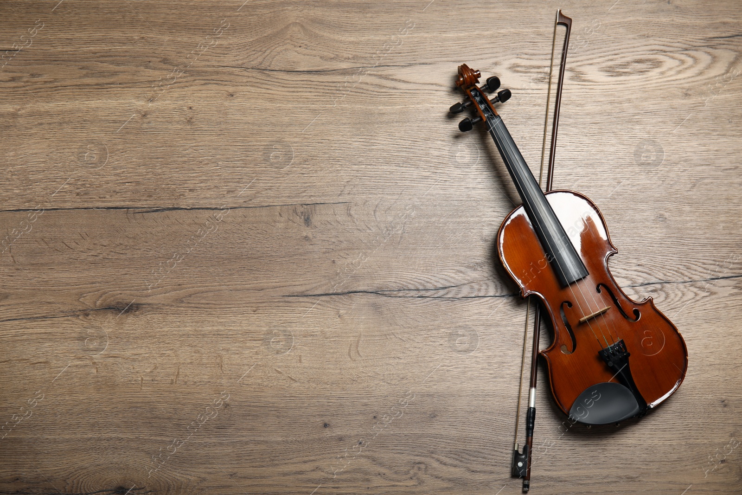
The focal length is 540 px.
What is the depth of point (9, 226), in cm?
92.0
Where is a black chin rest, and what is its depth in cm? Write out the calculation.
Location: (604, 404)
Opposite edges: (569, 409), (636, 400)
Span in pixels = sqrt((636 - 569)^2 + (409 - 400)^2) = 68 px
True span ≈ 10.2 cm
Depth = focal length * true span / span in pixels = 540 * 10.2 / 68 = 81.0 cm
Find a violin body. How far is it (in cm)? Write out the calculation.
Location: (593, 320)
Opposite edges: (521, 206), (642, 413)
Span in pixels = sqrt((642 - 521)^2 + (413 - 206)^2) = 240 px
True span ≈ 36.2 cm
Depth = focal length * true span / span in pixels = 540 * 36.2 / 240 = 81.5 cm
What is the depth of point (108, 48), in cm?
94.1
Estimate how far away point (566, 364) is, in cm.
81.8
